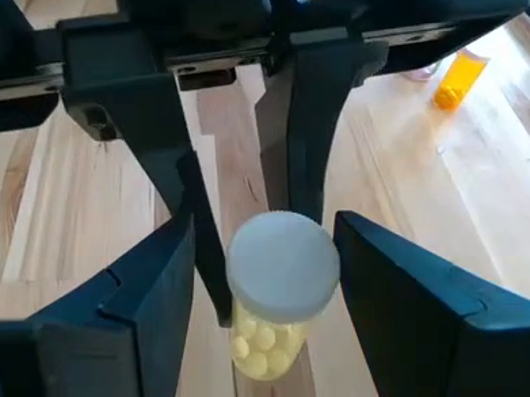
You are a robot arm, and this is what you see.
displacement to the white cap seen at (x=282, y=256), fingertip origin, gripper axes
Roughly is fine.
Answer: right by 1 mm / down by 1 mm / back by 11 mm
